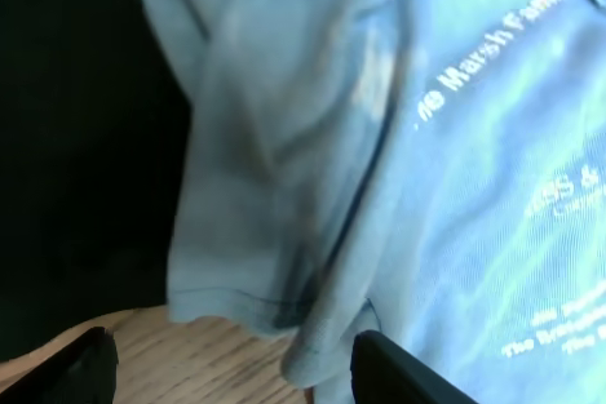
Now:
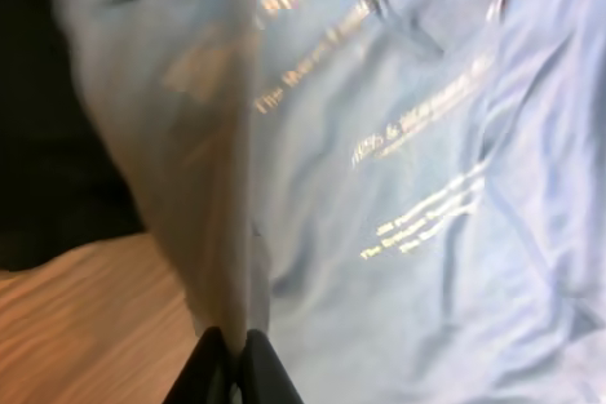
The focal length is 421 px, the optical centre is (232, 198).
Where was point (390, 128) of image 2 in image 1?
[588, 170]
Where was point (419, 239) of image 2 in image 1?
[594, 336]
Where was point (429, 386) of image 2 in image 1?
out of view
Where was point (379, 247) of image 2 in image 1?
[531, 342]
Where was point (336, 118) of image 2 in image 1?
[518, 148]
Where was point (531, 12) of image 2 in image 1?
out of view
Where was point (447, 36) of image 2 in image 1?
out of view
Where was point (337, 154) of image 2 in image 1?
[509, 204]
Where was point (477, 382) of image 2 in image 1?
out of view
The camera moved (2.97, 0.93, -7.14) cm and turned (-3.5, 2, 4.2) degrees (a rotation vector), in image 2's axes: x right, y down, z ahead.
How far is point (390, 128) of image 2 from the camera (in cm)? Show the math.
In image 1: (588, 170)
Lens distortion: small
Without the rotation = (588, 170) rotated by (3.5, -2, -4.2) degrees = (562, 120)
Parallax in x = 562 - 390 = 172 px
Pixels from centre = 562 - 232 = 330 px
Depth = (focal length × move right - pixels from centre × move ahead) / parallax = (421 × 2.97 - 330 × (-7.14)) / 172 = (1250.37 - (-2356.2)) / 172 = 3606.57 / 172 = 21.0 cm
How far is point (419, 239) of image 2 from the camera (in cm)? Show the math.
In image 1: (594, 336)
Lens distortion: small
Without the rotation = (594, 336) rotated by (3.5, -2, -4.2) degrees = (572, 280)
Parallax in x = 572 - 419 = 153 px
Pixels from centre = 572 - 232 = 340 px
Depth = (focal length × move right - pixels from centre × move ahead) / parallax = (421 × 2.97 - 340 × (-7.14)) / 153 = (1250.37 - (-2427.6)) / 153 = 3677.97 / 153 = 24.0 cm
